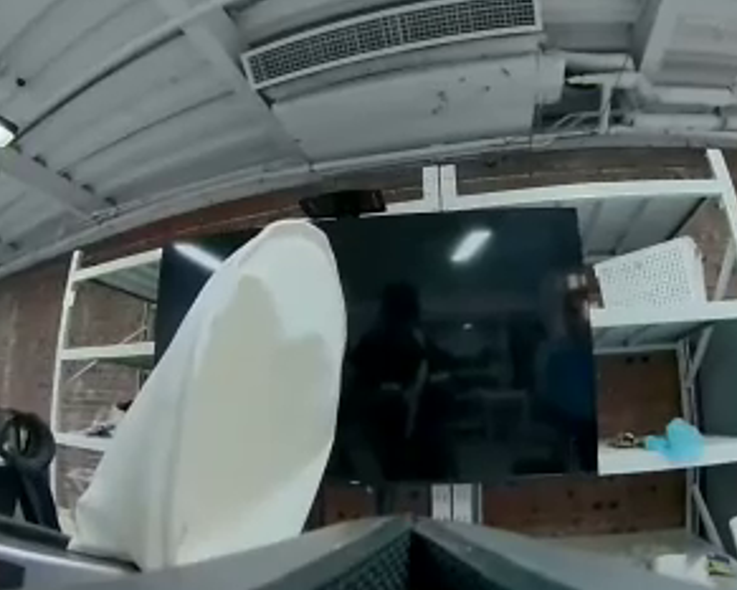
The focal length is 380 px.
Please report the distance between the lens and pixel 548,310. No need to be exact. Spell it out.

Eighty-five centimetres.

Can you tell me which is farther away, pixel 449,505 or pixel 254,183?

Pixel 254,183.

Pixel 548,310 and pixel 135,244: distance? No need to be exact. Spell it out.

Two hundred eighty centimetres.

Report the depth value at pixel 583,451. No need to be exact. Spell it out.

Seventy-six centimetres.

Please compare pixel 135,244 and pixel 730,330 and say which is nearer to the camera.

Pixel 730,330.

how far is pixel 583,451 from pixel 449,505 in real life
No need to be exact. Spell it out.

Forty centimetres.

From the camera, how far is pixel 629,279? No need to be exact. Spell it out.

One hundred six centimetres.

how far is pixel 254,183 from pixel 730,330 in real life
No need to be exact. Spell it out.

Two hundred thirty-seven centimetres.

